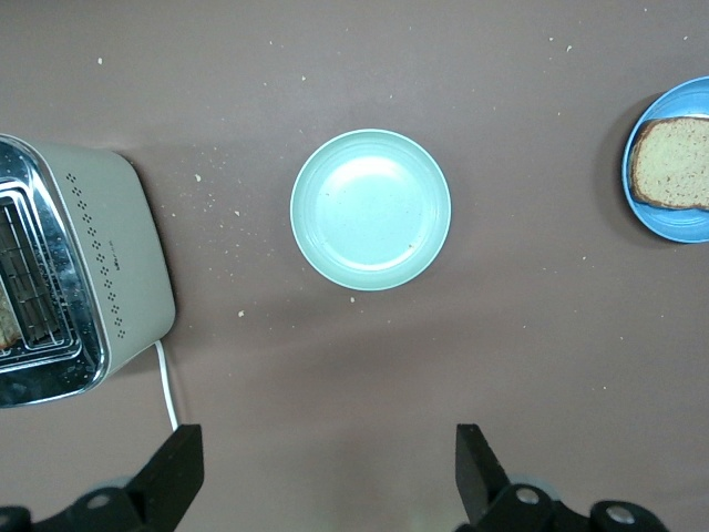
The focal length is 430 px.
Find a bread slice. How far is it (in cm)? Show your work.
Position in the image: (670, 150)
Edge pixels: (669, 119), (669, 207)
Size in the image = 207 - 119 = 88 px
Physical size ≈ 10.6 cm
Distance = focal length * physical size / size in the image = 430 * 10.6 / 88 = 51.8 cm
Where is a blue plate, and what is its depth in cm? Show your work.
Position in the image: (370, 200)
Edge pixels: (290, 210), (450, 210)
Size in the image = 450 - 290 = 160 px
Physical size ≈ 19.9 cm
Distance = focal length * physical size / size in the image = 430 * 19.9 / 160 = 53.5 cm
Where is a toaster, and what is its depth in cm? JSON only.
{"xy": [86, 299], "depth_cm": 39.3}
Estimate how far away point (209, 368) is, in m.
0.595
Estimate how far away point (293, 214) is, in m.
0.534
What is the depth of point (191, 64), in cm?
52.0
